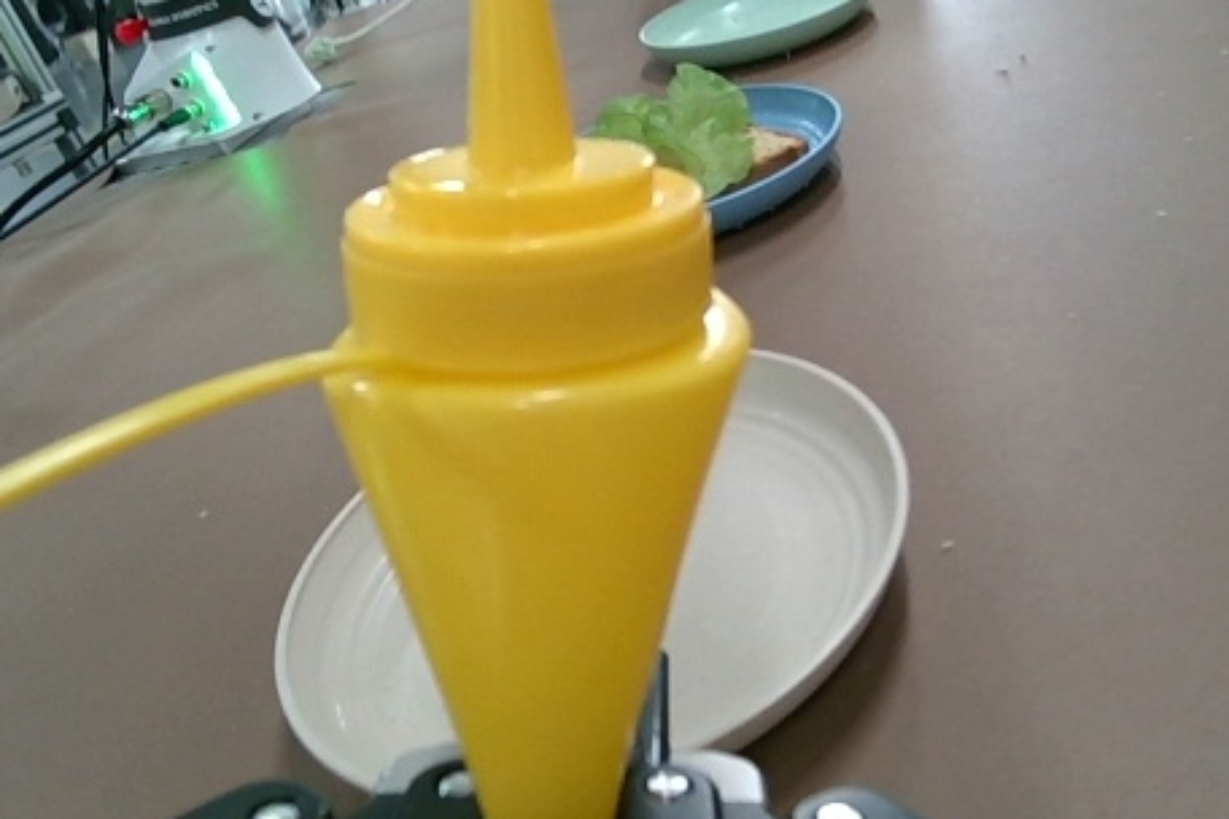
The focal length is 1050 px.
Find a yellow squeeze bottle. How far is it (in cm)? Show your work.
Location: (545, 330)
Opposite edges: (341, 377), (708, 465)
Size in the image = √((708 - 341)² + (465 - 377)²) = 377 px
Physical size ≈ 3.8 cm
Depth = focal length × physical size / size in the image = 1050 × 3.8 / 377 = 10.6 cm
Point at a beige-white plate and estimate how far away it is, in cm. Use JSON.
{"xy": [804, 510], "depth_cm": 33.1}
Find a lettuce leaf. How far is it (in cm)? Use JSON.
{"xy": [696, 127], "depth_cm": 58.9}
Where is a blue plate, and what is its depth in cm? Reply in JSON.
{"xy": [799, 111], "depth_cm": 63.3}
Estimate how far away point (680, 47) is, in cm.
82.5
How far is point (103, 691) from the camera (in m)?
0.358
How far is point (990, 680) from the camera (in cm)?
26.5
